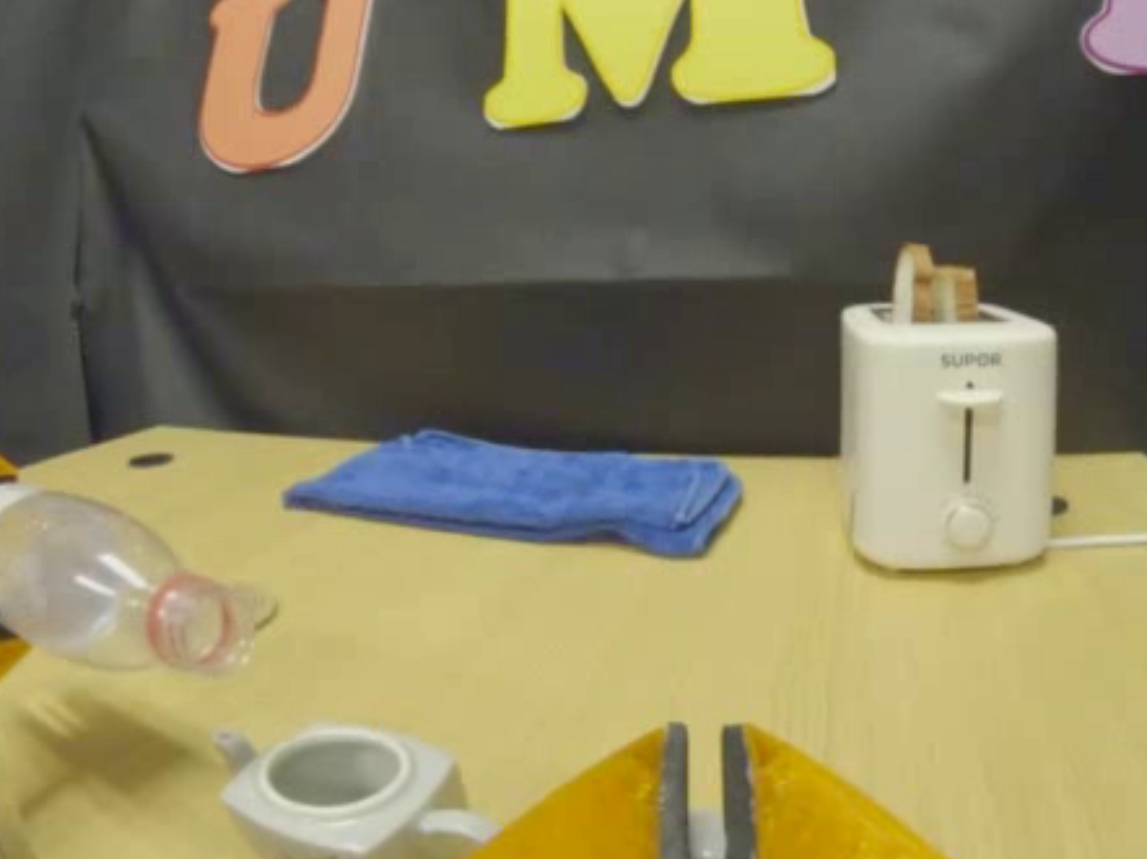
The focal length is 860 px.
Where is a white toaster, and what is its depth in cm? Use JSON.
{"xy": [948, 432], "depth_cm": 48.0}
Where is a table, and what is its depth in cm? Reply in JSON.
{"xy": [1127, 764], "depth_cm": 28.0}
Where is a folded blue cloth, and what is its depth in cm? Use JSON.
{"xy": [517, 483], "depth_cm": 66.4}
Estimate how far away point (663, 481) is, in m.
0.665
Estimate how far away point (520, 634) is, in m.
0.437
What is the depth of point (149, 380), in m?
1.135
